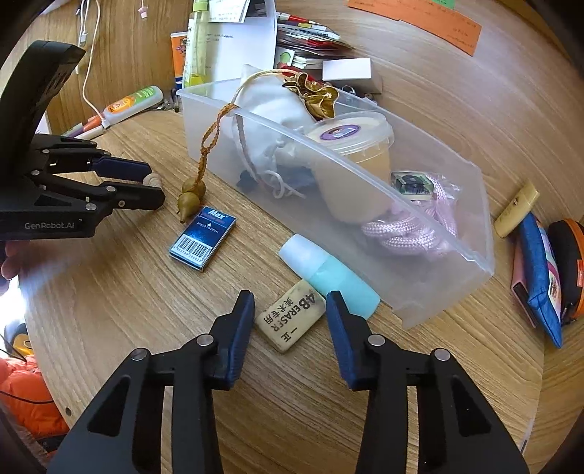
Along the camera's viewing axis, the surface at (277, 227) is 169 mm out.
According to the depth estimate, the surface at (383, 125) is 123 mm from the camera.
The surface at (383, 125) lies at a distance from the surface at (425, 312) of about 120 mm.
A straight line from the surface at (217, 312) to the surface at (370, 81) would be 317 mm long.
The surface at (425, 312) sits 113 mm from the camera.
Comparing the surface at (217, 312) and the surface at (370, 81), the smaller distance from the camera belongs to the surface at (217, 312).
